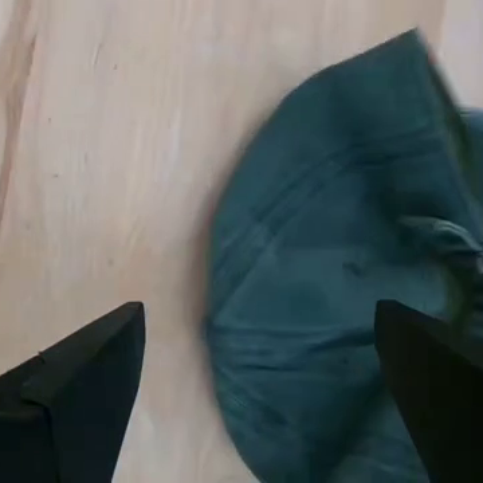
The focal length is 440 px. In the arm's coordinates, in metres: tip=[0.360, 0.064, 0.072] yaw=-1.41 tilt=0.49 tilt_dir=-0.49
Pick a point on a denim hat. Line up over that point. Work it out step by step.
Denim hat: pixel (403, 199)
Where the gripper would land: (184, 293)
Gap right in the picture: about 0.092 m
Gap up in the picture: about 0.041 m
Picture right, in the arm's axes = (cos(yaw), sin(yaw)) = (cos(-1.41), sin(-1.41)) = (0.160, -0.987)
Picture up, in the arm's axes = (-sin(yaw), cos(yaw)) = (0.987, 0.160)
Move = gap right * picture right + gap up * picture up = 0.092 * (0.160, -0.987) + 0.041 * (0.987, 0.160) = (0.055, -0.084) m
Goal = tip + move = (0.360, 0.064) + (0.055, -0.084) = (0.415, -0.020) m
Length of the move = sqrt(0.055^2 + (-0.084)^2) = 0.100 m
Lined up already (within 0.02 m)? 0.100 >= 0.02, so no
